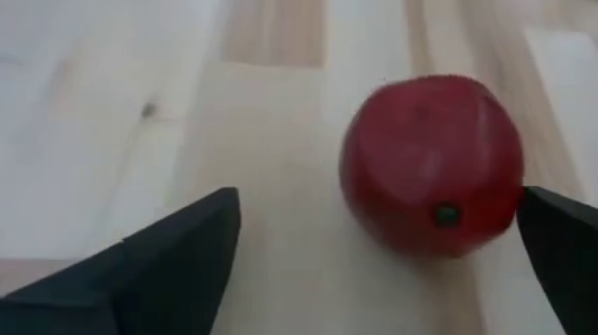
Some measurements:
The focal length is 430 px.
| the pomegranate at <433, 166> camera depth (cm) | 10 |
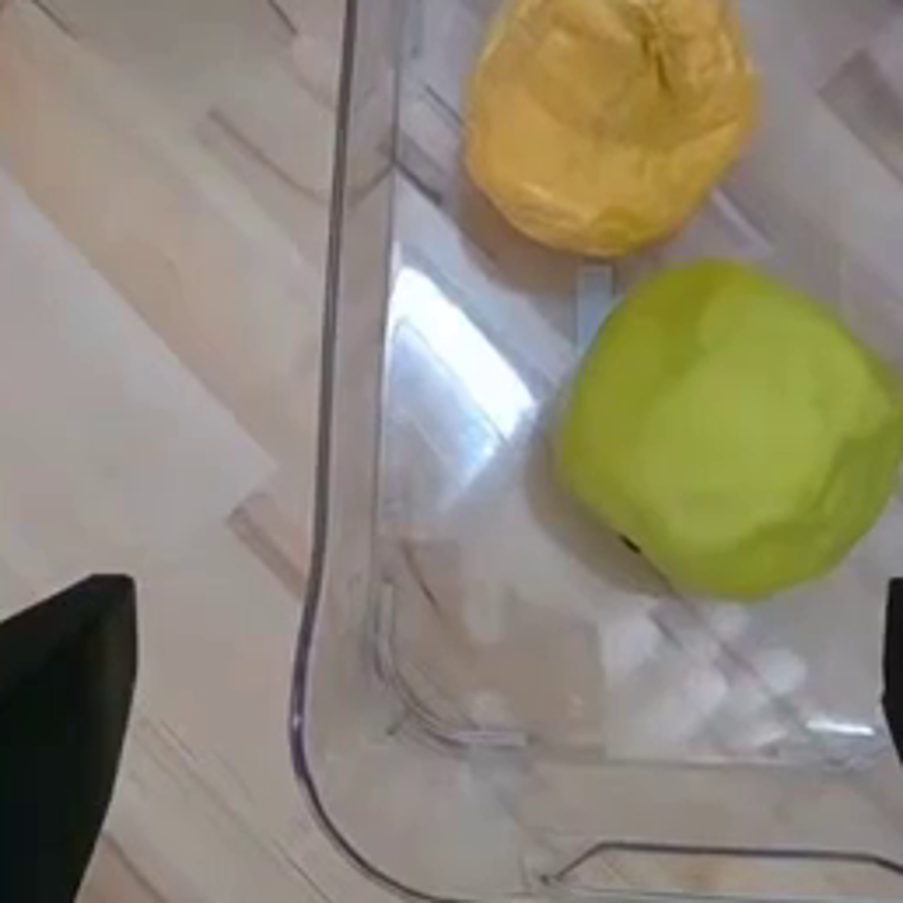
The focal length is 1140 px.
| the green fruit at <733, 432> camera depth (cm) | 23 |
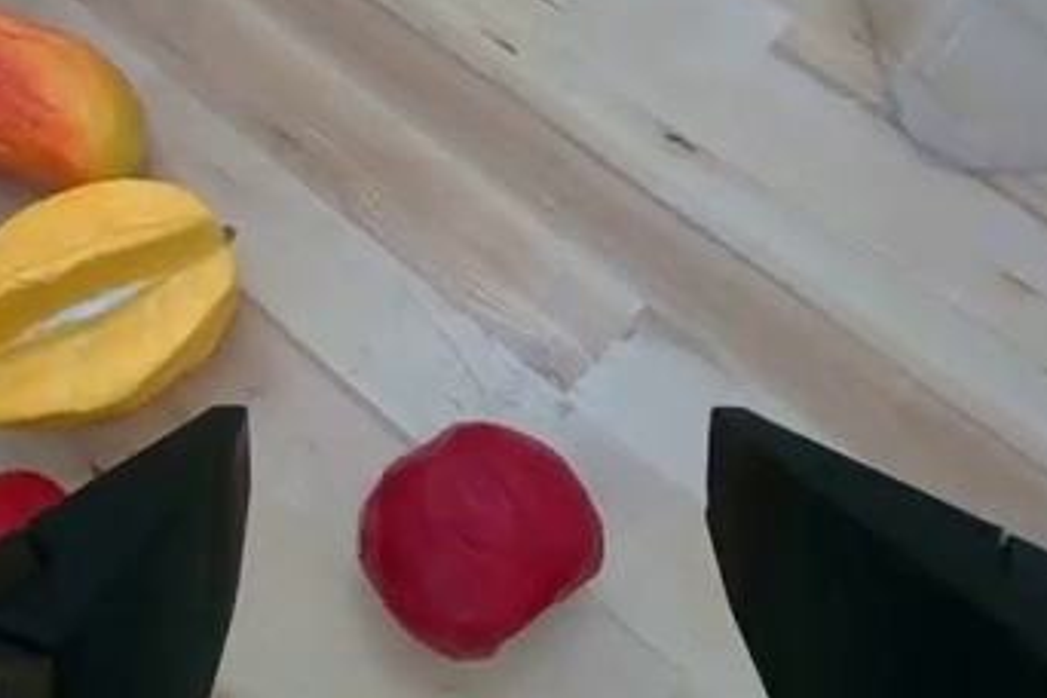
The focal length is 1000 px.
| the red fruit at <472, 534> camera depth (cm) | 25 |
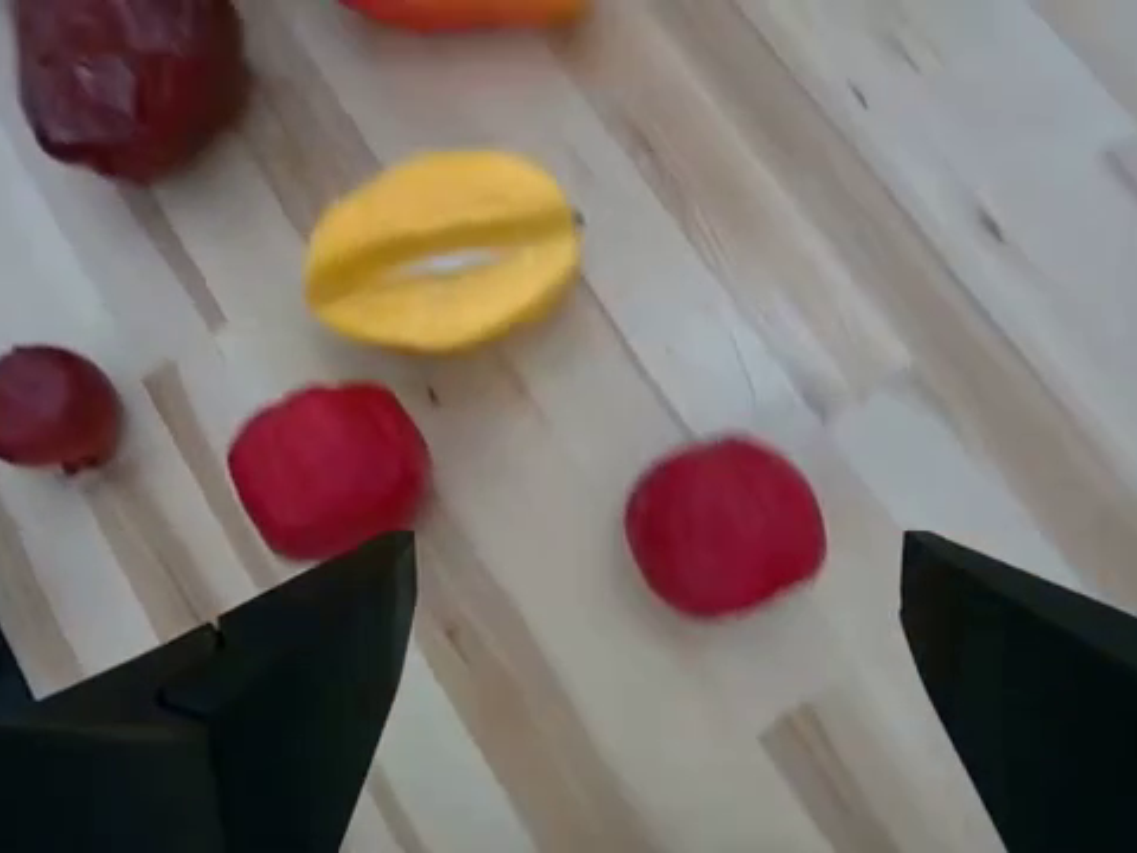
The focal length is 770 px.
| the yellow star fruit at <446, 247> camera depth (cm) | 27 |
